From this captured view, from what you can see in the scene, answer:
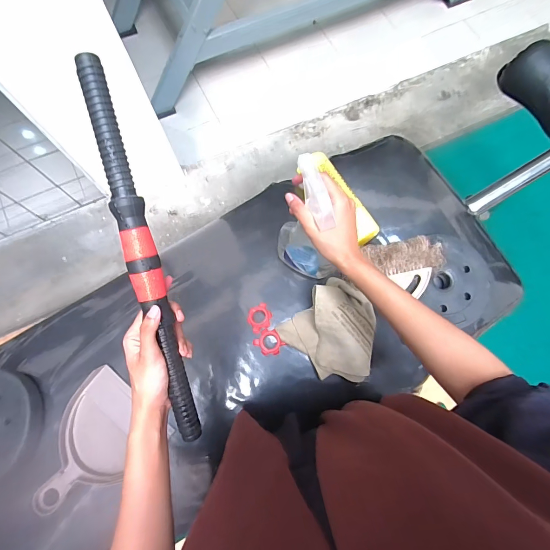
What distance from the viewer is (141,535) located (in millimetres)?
296

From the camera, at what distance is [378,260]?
560 millimetres

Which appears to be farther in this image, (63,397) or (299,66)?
(299,66)

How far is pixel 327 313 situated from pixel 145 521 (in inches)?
12.77

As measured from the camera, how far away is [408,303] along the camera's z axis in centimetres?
37.6

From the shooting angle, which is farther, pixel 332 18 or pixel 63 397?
pixel 332 18

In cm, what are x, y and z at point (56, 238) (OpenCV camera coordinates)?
(-83.3, -14.1, 128.3)

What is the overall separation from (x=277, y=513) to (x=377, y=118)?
147.6 cm

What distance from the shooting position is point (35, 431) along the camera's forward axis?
530 mm

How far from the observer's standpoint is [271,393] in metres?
0.527

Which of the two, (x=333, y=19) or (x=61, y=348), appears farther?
(x=333, y=19)

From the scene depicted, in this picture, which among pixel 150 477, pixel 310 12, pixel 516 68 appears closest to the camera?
pixel 150 477

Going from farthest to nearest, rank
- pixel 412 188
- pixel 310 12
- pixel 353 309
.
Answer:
1. pixel 310 12
2. pixel 412 188
3. pixel 353 309

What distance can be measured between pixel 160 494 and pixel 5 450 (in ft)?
1.176

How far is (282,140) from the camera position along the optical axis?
1376mm

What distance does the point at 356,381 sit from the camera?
515 millimetres

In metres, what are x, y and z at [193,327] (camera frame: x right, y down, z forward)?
(-0.140, 0.091, 0.577)

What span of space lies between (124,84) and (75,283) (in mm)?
717

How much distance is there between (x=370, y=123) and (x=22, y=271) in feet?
4.863

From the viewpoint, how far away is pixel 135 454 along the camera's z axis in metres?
0.323

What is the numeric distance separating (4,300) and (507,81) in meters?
1.775

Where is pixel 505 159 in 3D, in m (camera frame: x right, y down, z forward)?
(0.691, -0.347, 1.006)

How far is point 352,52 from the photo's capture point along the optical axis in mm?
1999
